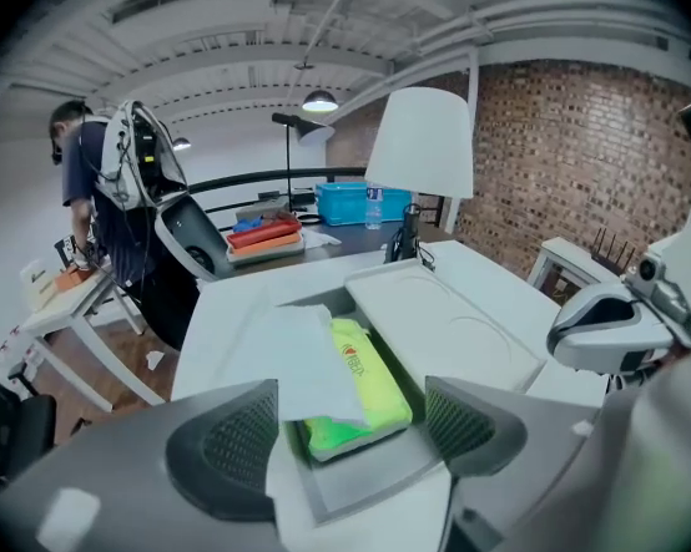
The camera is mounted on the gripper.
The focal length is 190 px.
the point at (494, 257) or the point at (272, 232) nearer to camera Answer: The point at (272, 232)
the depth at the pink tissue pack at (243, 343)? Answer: No pink tissue pack in view
